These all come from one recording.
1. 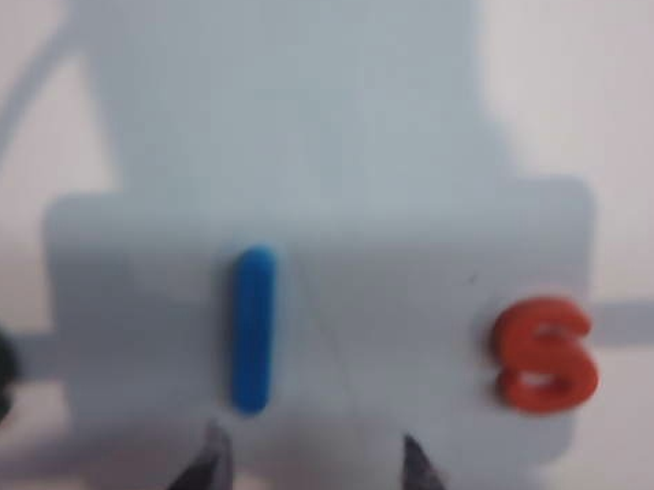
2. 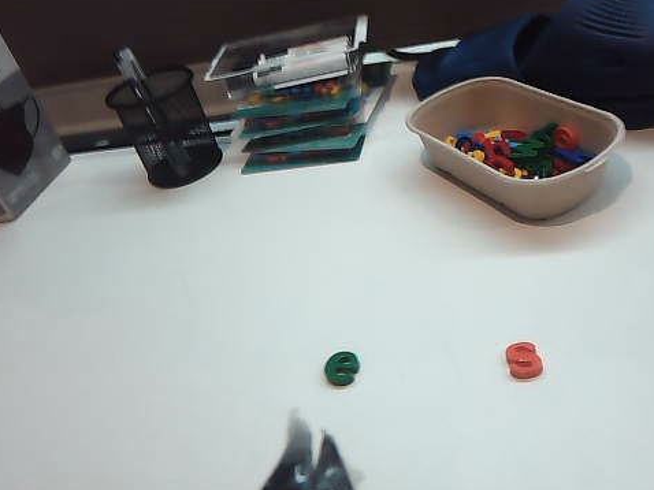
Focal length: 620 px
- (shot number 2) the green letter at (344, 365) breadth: 0.023 m
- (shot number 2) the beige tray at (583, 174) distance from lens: 0.448 m
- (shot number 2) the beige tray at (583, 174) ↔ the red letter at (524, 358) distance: 0.147 m
